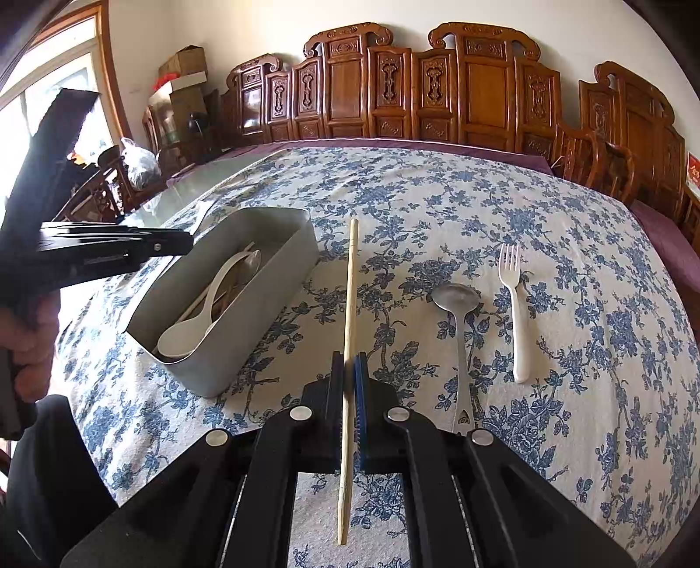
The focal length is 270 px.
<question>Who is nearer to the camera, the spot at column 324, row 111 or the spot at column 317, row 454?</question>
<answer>spot at column 317, row 454</answer>
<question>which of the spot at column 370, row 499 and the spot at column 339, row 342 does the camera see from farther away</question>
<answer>spot at column 339, row 342</answer>
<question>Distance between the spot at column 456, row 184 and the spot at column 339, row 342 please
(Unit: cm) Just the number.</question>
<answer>36.1</answer>
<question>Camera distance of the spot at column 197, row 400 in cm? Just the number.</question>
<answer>19.0</answer>
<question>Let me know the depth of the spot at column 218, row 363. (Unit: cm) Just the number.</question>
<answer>18.0</answer>
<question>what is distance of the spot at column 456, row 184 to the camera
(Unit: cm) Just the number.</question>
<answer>41.5</answer>
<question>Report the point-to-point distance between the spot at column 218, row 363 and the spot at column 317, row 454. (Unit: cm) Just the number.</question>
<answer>14.5</answer>
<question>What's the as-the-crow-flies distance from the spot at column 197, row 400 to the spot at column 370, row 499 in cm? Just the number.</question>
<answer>15.7</answer>
